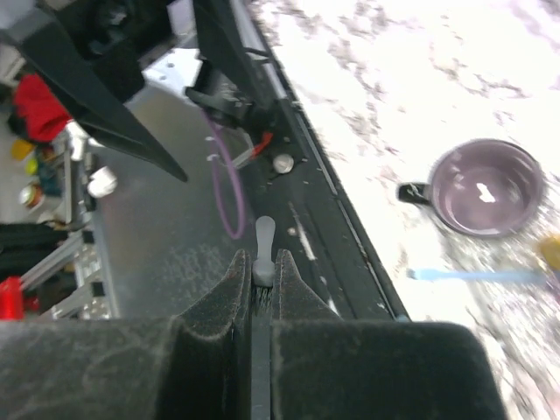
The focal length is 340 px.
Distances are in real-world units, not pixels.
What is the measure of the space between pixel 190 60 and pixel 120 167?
0.375m

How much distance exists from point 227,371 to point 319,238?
0.408 meters

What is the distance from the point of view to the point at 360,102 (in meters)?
0.464

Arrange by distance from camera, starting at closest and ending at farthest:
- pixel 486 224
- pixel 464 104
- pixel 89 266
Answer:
pixel 486 224 → pixel 464 104 → pixel 89 266

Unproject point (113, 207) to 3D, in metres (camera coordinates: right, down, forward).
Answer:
(-0.348, -0.010, 0.701)

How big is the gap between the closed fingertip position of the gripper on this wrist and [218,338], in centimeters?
9.1

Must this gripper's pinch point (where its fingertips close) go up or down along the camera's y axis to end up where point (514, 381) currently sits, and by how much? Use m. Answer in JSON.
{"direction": "down", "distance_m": 0.150}

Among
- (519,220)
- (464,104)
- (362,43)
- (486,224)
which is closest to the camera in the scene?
(519,220)

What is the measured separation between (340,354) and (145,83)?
0.889 feet

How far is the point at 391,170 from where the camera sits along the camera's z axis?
0.432m

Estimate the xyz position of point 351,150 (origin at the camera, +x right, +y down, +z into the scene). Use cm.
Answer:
(9.2, -8.3, 46.2)

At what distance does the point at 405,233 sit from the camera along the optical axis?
1.357 ft

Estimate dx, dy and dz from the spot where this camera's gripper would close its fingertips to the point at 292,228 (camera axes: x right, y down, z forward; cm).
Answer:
(2.0, 0.4, 34.0)

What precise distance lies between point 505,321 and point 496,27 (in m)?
0.330

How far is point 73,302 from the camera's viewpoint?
2.236 feet

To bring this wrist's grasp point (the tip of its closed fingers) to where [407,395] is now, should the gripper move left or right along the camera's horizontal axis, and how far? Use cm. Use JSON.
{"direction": "right", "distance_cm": 1.7}

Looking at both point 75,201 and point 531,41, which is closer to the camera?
point 531,41

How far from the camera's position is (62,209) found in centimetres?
187.0

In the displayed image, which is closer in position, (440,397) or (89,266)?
(440,397)

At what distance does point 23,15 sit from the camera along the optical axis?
156 millimetres

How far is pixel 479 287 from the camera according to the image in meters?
0.369

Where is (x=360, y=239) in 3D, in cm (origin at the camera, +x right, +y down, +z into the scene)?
(10.0, 3.4, 44.1)

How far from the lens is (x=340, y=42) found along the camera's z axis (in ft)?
1.609

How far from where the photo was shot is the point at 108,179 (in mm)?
690

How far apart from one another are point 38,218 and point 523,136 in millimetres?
2354

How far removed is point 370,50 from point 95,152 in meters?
0.619
